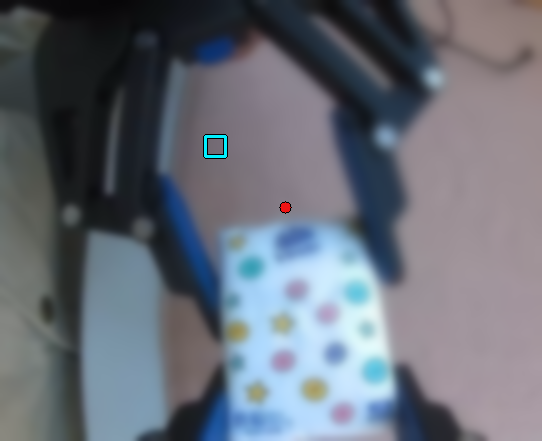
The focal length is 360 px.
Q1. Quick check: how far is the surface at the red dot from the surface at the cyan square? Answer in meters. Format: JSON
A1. {"estimate_m": 0.068}

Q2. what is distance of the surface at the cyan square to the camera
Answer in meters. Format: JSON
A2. {"estimate_m": 0.244}

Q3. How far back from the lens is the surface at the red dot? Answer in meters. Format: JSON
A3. {"estimate_m": 0.222}

